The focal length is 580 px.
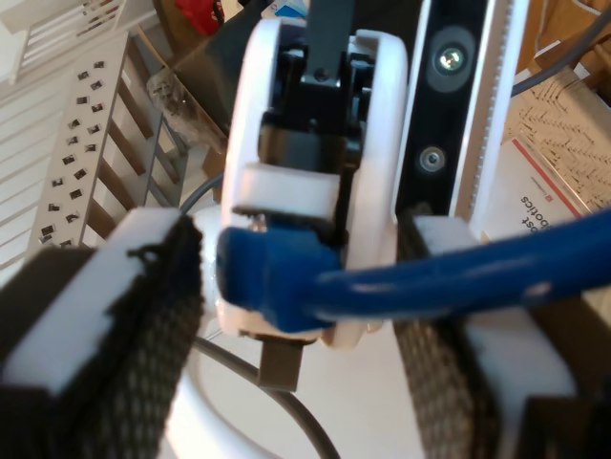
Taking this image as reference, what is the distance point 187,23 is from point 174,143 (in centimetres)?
119.6

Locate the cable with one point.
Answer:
[430, 277]

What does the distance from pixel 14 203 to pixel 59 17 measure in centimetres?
114.7

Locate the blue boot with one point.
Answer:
(272, 277)

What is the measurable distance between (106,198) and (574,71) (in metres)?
3.066

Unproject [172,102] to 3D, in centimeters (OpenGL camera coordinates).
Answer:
(-78.2, 69.4, -326.1)

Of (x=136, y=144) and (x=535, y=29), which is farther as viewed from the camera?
(x=136, y=144)

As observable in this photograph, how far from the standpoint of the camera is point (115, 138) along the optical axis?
11.998 feet

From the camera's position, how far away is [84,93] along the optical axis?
11.474 ft

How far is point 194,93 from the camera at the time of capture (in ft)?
10.468

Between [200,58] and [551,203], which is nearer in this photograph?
[551,203]

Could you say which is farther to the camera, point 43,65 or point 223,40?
point 43,65

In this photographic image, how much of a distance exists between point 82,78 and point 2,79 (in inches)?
19.63

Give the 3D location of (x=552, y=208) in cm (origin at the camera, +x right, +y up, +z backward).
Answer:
(57.1, 4.4, -139.5)

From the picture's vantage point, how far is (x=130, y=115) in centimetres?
382.6

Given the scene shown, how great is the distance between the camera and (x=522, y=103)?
1385mm

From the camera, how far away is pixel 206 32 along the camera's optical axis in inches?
125.91

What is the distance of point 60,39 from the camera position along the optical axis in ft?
11.872

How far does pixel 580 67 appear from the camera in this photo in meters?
1.390
